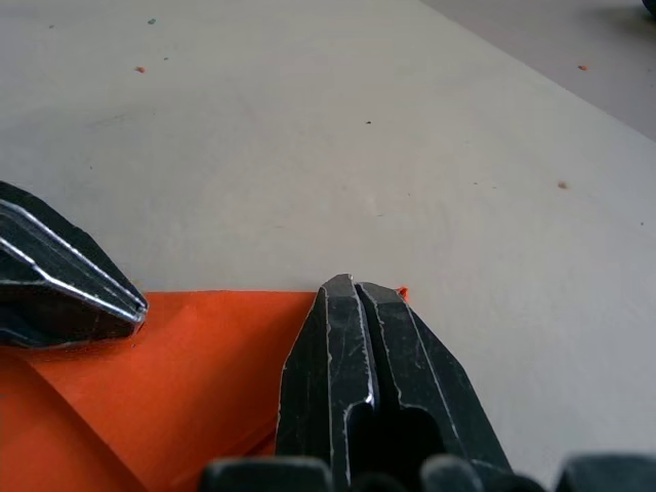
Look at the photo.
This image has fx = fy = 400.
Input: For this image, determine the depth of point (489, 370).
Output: around 9.8 cm
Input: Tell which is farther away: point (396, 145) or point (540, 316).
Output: point (396, 145)
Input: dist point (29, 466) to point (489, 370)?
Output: around 10.0 cm
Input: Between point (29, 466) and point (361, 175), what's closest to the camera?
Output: point (29, 466)
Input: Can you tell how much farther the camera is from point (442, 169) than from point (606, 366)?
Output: around 4.1 cm
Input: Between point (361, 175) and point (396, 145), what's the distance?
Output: around 2.2 cm
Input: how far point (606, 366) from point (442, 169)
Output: around 7.7 cm
